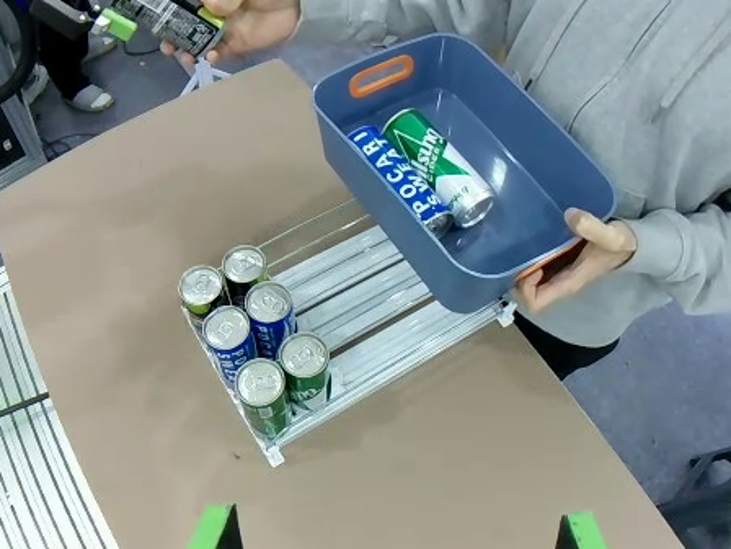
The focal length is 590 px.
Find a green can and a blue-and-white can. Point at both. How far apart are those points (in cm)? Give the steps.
Green can: pixel (304, 353), depth ≈ 60.7 cm
Blue-and-white can: pixel (387, 160), depth ≈ 55.7 cm
Difference in the image plane ≈ 20.8 cm
Depth difference = 60.7 - 55.7 = 5.0 cm
Straight-line distance = sqrt(difference in the image plane^2 + depth difference^2) = sqrt(20.8^2 + 5.0^2) = 21.4 cm
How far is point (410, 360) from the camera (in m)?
0.76
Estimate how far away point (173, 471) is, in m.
0.68
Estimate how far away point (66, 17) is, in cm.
39.8
